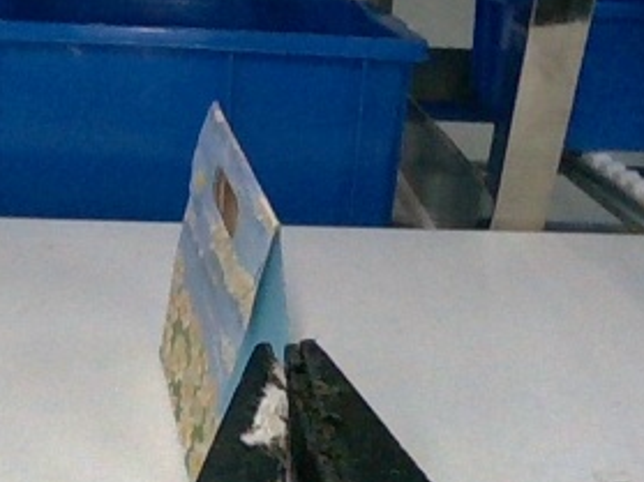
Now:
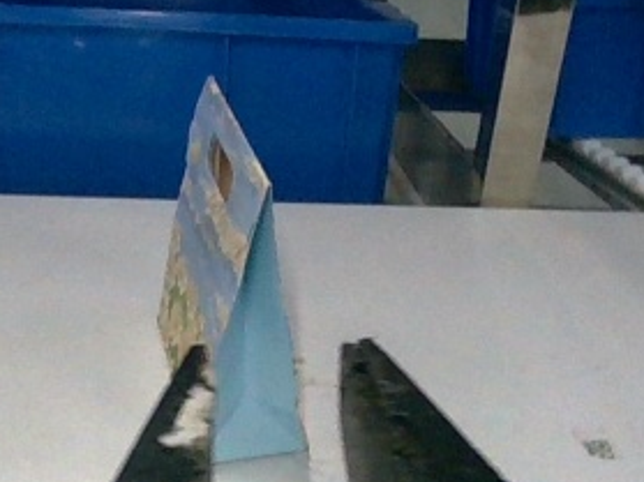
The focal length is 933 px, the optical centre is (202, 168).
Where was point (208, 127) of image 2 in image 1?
[213, 158]
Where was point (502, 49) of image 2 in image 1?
[514, 65]
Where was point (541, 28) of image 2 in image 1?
[556, 47]
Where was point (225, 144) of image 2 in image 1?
[230, 176]
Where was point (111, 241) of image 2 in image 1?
[112, 266]
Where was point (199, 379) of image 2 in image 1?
on the gripper
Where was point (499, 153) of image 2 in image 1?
[513, 174]
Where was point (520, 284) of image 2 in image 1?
[535, 313]
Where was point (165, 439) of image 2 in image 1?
on the gripper
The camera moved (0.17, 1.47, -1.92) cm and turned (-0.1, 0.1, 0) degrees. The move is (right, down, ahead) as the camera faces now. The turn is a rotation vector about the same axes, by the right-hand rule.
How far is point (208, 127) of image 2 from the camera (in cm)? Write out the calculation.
Same point in image 1: (213, 158)
Lens distortion: small
Corrected for the turn = (213, 158) rotated by (0.1, -0.1, 0) degrees = (211, 156)
Shift in y = 156 − 127 = 29 px
Pixels from centre = 156 − 168 = -12 px
Depth = (focal length × move down − pixels from centre × move ahead) / shift = (933 × 1.47 − (-12) × (-1.92)) / 29 = (1371.51 − 23.04) / 29 = 1348.47 / 29 = 46.5 cm
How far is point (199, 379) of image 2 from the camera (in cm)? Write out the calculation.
Same point in image 1: it moves with the camera, so can't triangulate
Estimated depth ≈ 9.3 cm
